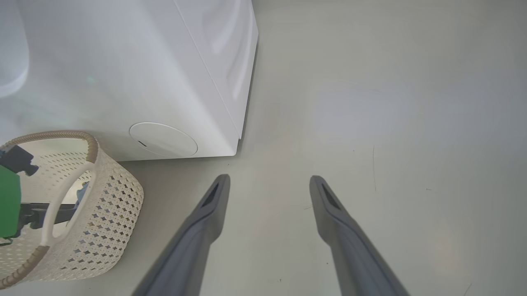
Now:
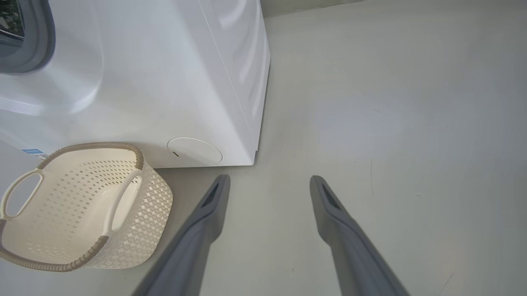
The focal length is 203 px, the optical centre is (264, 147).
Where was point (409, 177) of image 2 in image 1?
[416, 167]
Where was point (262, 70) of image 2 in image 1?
[247, 46]
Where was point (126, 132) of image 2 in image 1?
[78, 118]
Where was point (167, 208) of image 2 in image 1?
[136, 207]
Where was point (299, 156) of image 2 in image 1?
[289, 144]
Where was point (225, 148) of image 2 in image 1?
[199, 136]
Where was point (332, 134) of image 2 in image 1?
[327, 119]
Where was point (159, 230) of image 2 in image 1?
[125, 233]
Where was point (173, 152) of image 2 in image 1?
[139, 141]
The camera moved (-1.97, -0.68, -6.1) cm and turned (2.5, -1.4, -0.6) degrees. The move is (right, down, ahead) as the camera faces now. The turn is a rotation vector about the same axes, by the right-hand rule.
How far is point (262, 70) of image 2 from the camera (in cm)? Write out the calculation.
Same point in image 1: (247, 46)
Lens distortion: small
Without the rotation = (247, 46) rotated by (-2.5, 1.4, 0.6) degrees = (253, 57)
Shift in y = 57 - 70 = -13 px
Pixels from centre = 57 - 147 = -90 px
Depth = (focal length × move down - pixels from centre × move ahead) / shift = (203 × (-0.68) - (-90) × (-6.1)) / (-13) = (-138.04 - 549) / (-13) = -687.04 / (-13) = 52.8 cm
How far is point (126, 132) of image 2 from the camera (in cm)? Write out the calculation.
Same point in image 1: (78, 118)
Lens distortion: too large to triangulate
Depth ≈ 35.9 cm
